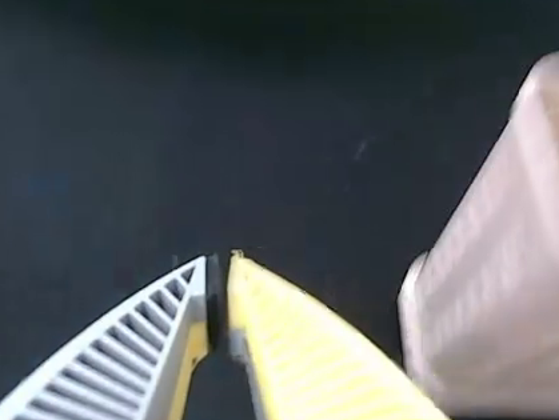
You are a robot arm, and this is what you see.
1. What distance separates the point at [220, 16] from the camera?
45.1 cm.
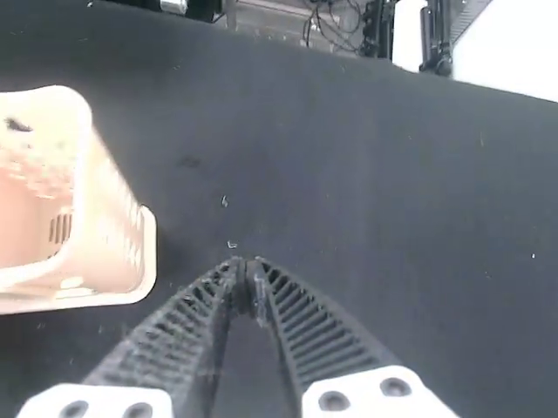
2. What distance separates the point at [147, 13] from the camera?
34.1 cm.
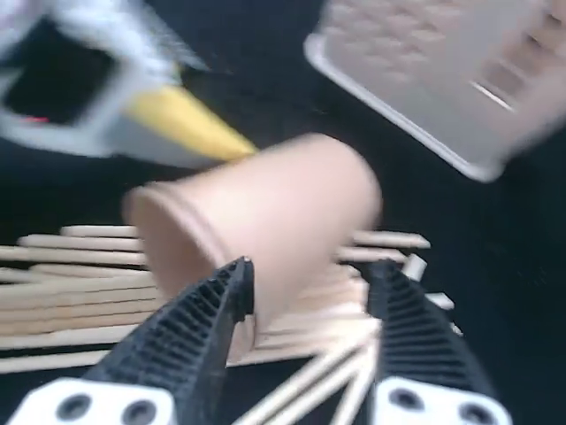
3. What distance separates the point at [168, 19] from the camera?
24.6 cm.
